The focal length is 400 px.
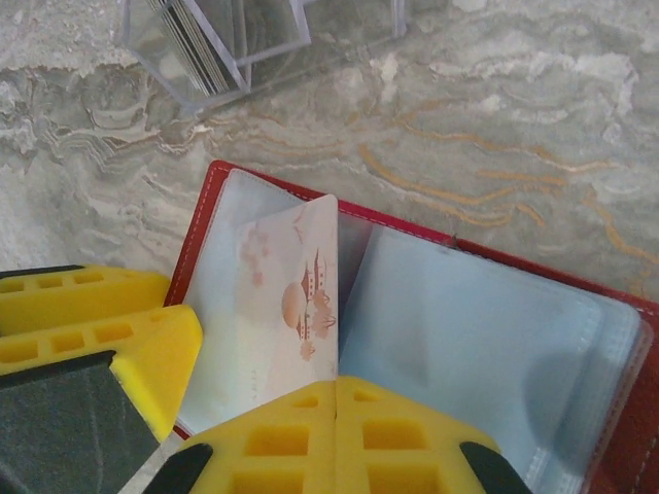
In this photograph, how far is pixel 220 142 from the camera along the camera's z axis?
16.5cm

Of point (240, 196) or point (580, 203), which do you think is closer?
point (580, 203)

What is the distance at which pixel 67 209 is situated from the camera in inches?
8.47

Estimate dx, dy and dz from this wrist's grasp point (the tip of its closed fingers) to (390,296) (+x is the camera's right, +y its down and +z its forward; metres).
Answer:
(0.016, -0.021, 0.022)

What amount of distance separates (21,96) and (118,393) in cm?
24.4

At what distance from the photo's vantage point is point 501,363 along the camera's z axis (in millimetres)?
98

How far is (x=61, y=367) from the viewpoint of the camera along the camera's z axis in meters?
0.10

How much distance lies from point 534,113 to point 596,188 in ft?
0.09

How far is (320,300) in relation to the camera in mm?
106

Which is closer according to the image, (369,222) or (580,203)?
(580,203)

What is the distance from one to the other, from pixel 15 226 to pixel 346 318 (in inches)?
9.05

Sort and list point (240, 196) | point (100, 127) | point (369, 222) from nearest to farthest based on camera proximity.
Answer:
1. point (369, 222)
2. point (240, 196)
3. point (100, 127)

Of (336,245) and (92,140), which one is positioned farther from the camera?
(92,140)

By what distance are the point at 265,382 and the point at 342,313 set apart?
33 mm

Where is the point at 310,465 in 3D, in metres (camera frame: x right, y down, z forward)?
(-0.003, 0.032, 0.058)

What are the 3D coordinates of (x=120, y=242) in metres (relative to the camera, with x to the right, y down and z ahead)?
(-0.100, -0.002, 0.190)

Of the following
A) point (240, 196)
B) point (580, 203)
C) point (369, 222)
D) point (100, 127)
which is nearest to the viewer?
point (580, 203)

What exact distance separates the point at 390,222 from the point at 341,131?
0.125ft

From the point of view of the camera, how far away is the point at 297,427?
0.07 metres

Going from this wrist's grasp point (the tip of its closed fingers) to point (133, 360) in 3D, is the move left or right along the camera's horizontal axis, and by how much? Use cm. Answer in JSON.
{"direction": "left", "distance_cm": 5.6}

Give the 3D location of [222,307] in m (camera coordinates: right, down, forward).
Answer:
(-0.039, 0.022, 0.145)

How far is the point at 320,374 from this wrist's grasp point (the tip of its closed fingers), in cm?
1.3

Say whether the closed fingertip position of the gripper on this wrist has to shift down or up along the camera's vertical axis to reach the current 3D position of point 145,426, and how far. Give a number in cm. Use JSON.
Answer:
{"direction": "down", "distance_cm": 1.8}

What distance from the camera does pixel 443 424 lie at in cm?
6.9

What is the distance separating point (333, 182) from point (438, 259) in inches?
1.87

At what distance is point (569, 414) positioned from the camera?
9.2 cm

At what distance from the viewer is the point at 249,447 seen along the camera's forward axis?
68 mm
